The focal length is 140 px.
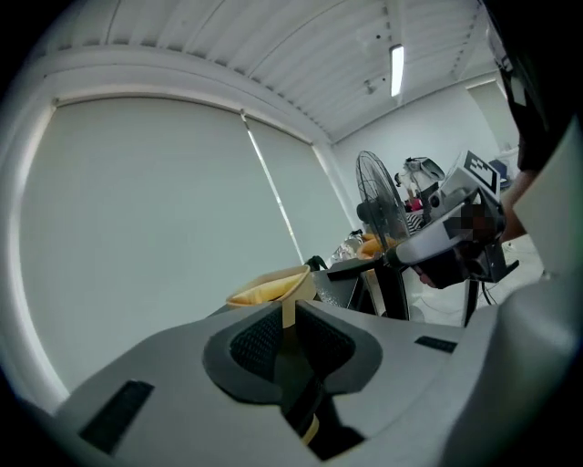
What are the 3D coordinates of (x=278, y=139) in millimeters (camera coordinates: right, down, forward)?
(-126, -1203, 1543)

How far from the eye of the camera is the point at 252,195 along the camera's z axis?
3.258ft

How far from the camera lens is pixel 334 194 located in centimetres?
240.1

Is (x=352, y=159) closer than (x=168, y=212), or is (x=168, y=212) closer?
(x=168, y=212)

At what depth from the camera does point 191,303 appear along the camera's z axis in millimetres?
517

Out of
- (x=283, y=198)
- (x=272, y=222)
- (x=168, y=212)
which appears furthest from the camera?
(x=283, y=198)

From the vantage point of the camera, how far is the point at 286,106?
1.515m

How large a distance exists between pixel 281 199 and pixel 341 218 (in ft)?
4.621

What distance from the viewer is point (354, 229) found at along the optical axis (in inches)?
100.20

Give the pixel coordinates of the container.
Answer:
(269, 286)

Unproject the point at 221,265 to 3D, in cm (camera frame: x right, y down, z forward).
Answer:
(-35.8, 17.5, 68.8)

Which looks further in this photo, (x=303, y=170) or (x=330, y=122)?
(x=330, y=122)

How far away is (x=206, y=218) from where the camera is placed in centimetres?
69.3

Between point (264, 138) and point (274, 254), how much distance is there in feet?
4.162

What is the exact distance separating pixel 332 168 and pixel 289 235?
1946 mm

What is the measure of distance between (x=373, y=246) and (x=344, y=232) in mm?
781

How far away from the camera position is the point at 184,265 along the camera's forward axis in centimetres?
54.5

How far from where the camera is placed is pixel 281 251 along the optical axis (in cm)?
105.3
